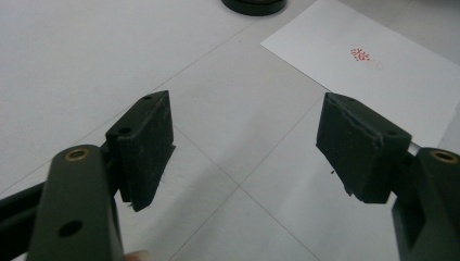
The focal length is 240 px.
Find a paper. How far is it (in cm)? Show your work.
Location: (366, 62)
Edge pixels: (296, 18), (453, 114)
Size in pixels = sqrt((453 - 296)^2 + (114 - 18)^2) = 184 px
Real size: about 14.8 cm
Distance = focal length * real size / size in pixels = 240 * 14.8 / 184 = 19.3 cm
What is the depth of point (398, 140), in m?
0.07
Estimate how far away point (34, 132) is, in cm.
14.9
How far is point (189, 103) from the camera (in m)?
0.17
